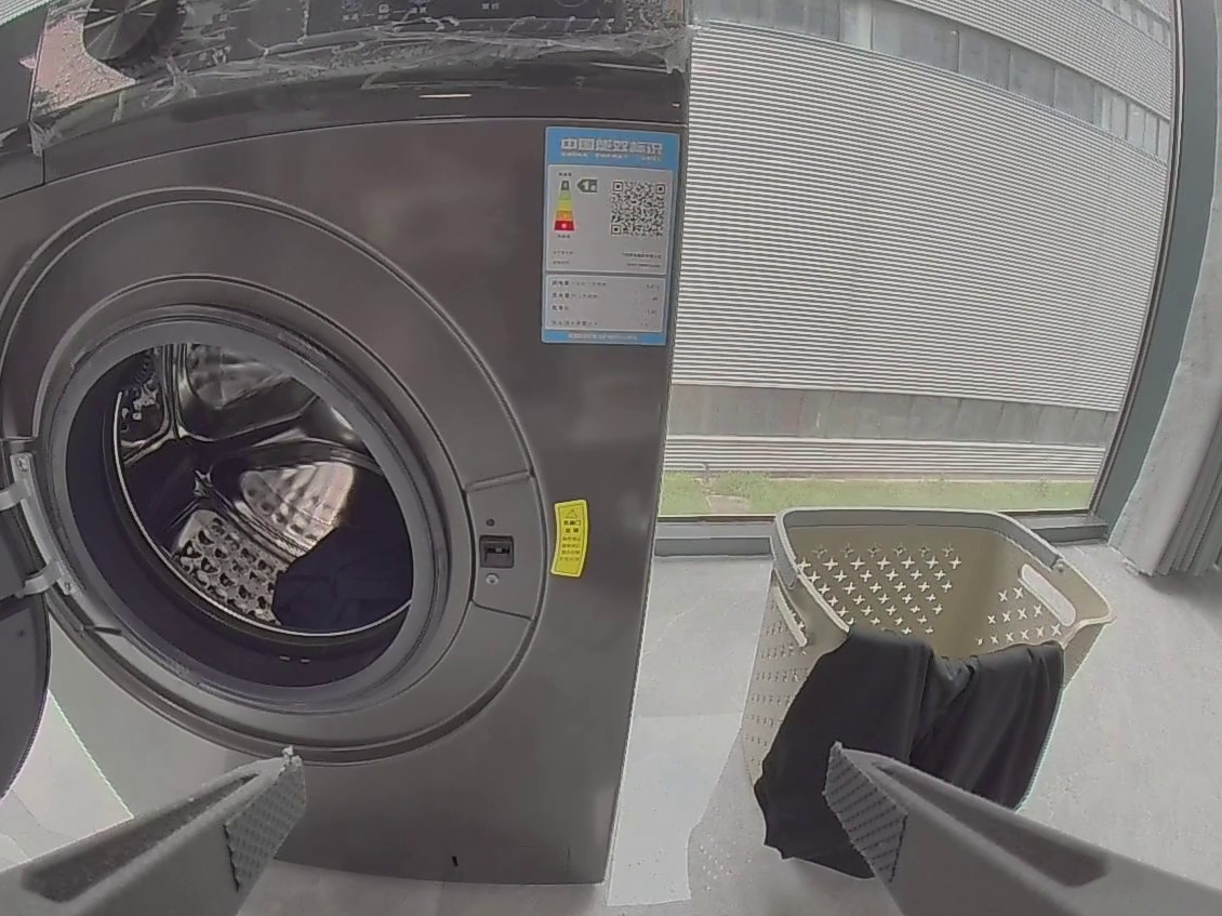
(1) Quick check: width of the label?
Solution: About 66 millimetres.
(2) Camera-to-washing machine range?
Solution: About 402 millimetres.
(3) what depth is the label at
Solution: About 268 millimetres.
